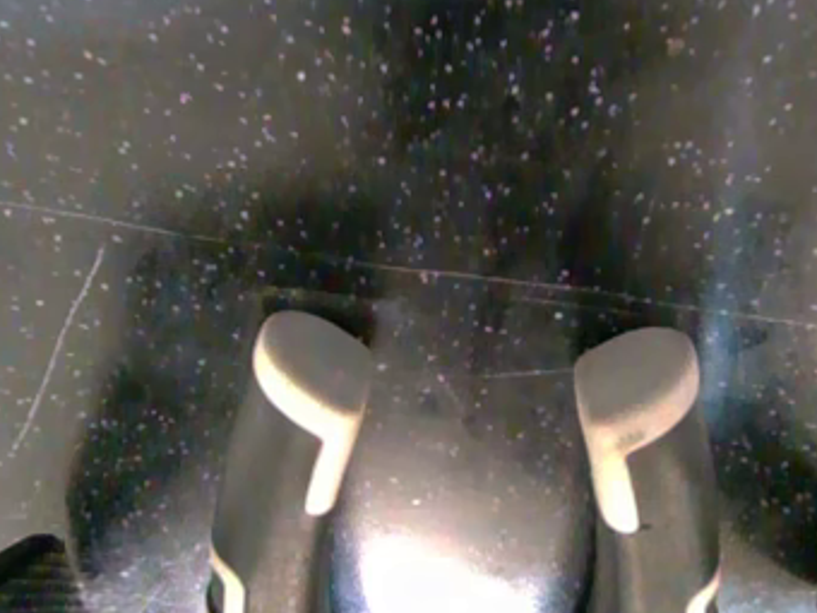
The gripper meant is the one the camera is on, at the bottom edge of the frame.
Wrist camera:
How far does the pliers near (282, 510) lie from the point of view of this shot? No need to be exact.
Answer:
Approximately 75 millimeters
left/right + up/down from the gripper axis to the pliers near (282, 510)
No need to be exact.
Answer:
Left 14 millimeters / up 23 millimeters
